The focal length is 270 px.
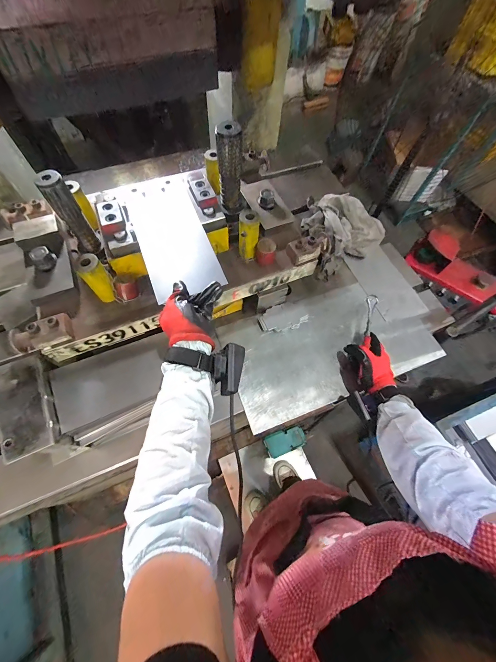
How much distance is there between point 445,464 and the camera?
1.233ft

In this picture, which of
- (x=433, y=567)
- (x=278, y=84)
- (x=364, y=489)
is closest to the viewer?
(x=433, y=567)

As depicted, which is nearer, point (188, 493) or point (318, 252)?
point (188, 493)

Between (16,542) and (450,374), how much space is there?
2.38 meters

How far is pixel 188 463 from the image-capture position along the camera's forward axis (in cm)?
29.5

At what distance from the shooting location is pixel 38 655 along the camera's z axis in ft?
3.27

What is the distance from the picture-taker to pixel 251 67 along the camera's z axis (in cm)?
29.8

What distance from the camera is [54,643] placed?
1.06 meters

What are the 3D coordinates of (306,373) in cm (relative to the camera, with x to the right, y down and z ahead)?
(13.6, 9.8, 62.2)

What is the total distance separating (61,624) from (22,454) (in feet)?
4.31

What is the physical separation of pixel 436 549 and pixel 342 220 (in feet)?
2.52

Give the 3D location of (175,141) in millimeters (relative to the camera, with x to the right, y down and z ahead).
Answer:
(-509, -1337, 1888)

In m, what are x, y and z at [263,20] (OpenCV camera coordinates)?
(0.016, -0.309, 0.266)

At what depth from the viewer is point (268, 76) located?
307 millimetres

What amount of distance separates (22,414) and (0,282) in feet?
1.62

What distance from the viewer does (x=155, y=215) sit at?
51.7 centimetres

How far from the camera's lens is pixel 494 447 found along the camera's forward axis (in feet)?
3.81

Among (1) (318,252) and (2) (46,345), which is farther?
(1) (318,252)

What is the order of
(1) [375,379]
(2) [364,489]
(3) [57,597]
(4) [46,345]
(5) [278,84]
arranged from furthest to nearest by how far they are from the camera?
(2) [364,489], (3) [57,597], (5) [278,84], (1) [375,379], (4) [46,345]

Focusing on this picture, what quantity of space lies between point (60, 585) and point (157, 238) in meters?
1.57

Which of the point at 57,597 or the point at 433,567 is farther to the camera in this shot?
the point at 57,597

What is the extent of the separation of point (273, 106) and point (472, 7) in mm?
1505

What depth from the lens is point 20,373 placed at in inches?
18.03
